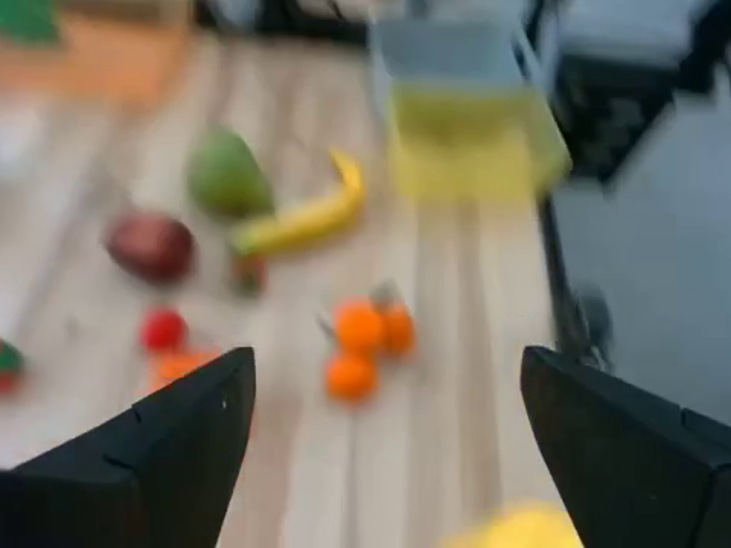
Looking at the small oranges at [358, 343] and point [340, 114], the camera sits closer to the small oranges at [358, 343].
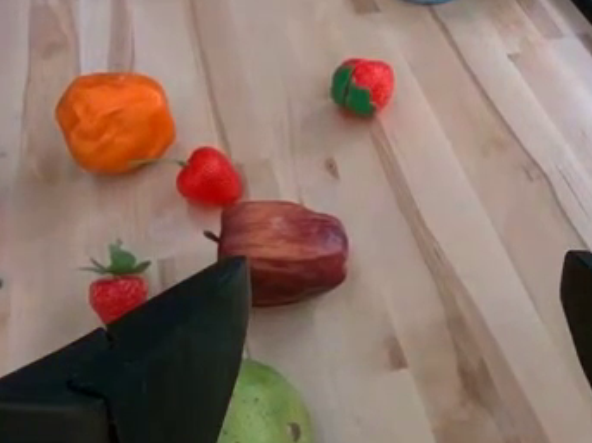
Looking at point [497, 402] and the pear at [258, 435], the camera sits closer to the pear at [258, 435].
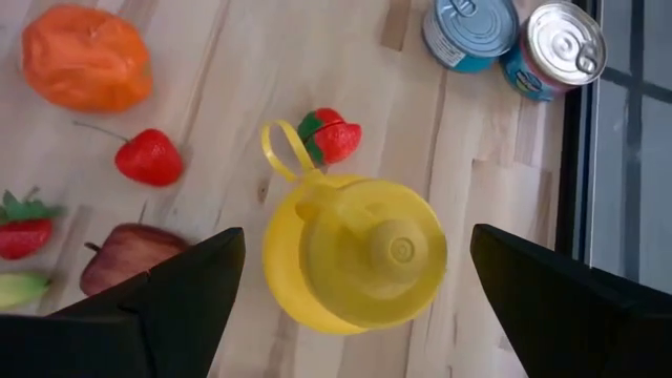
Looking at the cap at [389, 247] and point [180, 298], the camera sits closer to point [180, 298].
